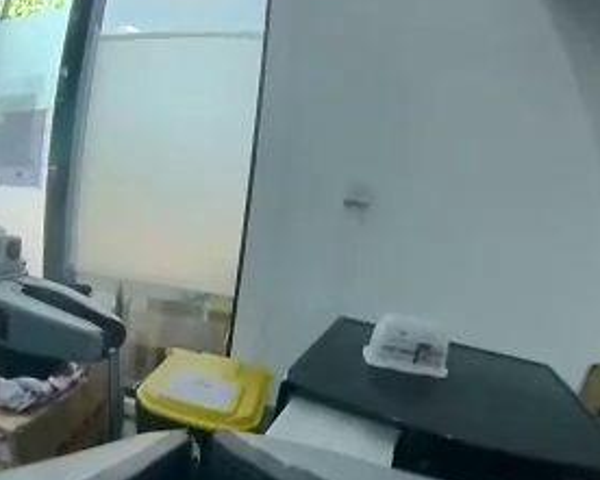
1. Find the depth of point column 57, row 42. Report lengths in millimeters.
About 1271 mm from the camera.
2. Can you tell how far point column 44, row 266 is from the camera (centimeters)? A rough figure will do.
I'd estimate 131 cm.
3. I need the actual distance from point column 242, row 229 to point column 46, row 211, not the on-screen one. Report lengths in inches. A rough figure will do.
My estimate is 39 in.
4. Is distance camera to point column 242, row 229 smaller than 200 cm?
Yes
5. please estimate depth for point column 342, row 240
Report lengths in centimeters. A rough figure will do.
Depth: 119 cm.
